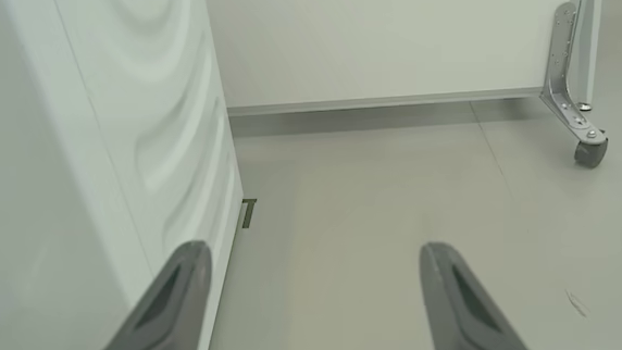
### What's the range from the camera to the point at (x=392, y=90)? No need to be exact.
Close to 1044 millimeters.

### how far between the point at (x=351, y=263) and the point at (x=24, y=84)
No need to be exact.
Roughly 535 millimeters.

### how far is the point at (x=322, y=94) from the point at (x=455, y=191) in real life
No need to be exact.
Looks like 314 millimeters.

### does the camera sit more than 320 millimeters from the point at (x=273, y=300)
Yes.

### Range to the point at (x=24, y=84)? No need to be exact.
Approximately 335 millimeters.

### Relative to the point at (x=351, y=263), how far back does the point at (x=455, y=191) sit? No need to be exact.
The point at (x=455, y=191) is farther by 138 millimeters.

### Give the depth of the point at (x=322, y=94) relative to the camera. No need to be exact.
The depth is 1041 millimeters.

